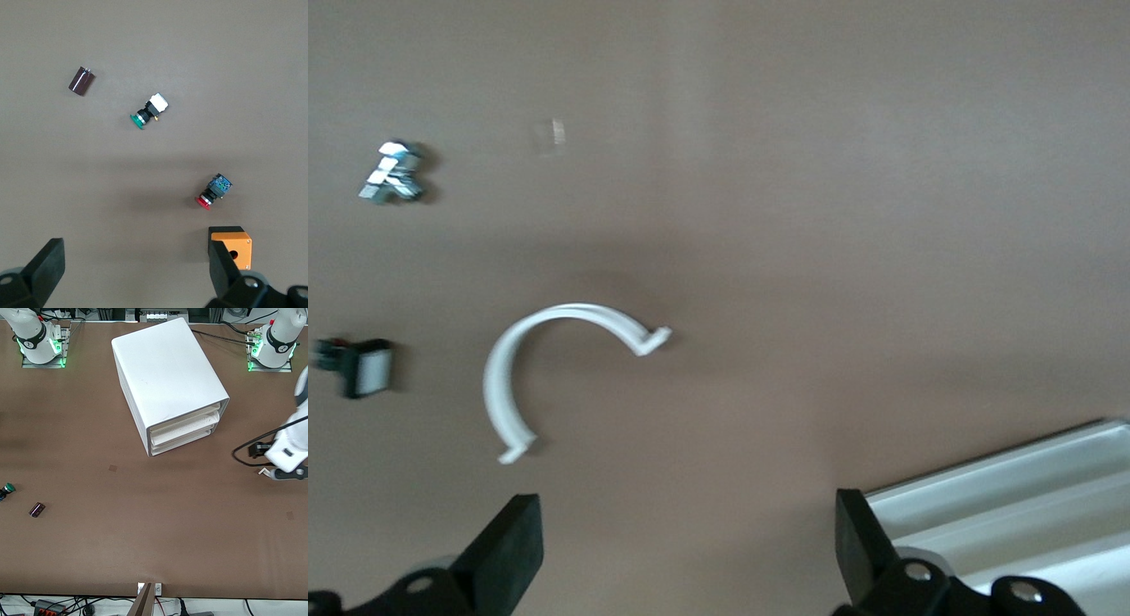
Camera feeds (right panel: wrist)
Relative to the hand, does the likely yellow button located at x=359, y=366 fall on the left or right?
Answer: left
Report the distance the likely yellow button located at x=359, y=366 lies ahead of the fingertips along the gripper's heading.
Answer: 27.3 cm
